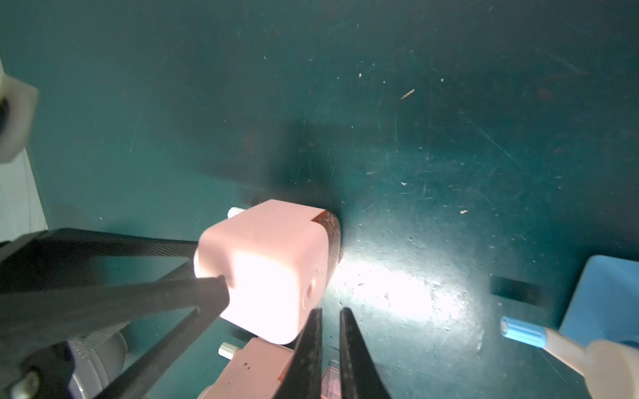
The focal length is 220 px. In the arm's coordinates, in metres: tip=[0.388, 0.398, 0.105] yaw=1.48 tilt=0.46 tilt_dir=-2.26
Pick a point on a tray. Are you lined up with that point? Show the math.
Tray: at (329, 229)
Where the gripper would land: (365, 243)
Gap right in the image: about -0.021 m
Gap up in the image: about 0.016 m
Image right, in the arm's axes = (cos(yaw), sin(yaw)) = (cos(1.48), sin(1.48)) = (0.091, 0.996)
Image up, in the arm's axes = (-sin(yaw), cos(yaw)) = (-0.996, 0.091)
Move = gap right * image right + gap up * image up = -0.021 * (0.091, 0.996) + 0.016 * (-0.996, 0.091) = (-0.018, -0.019) m
Goal = tip + move = (0.388, 0.398) + (-0.018, -0.019) = (0.370, 0.379) m
Length of the move = sqrt((-0.018)^2 + (-0.019)^2) = 0.026 m
Lined up (within 0.02 m)? 0.026 >= 0.02, so no
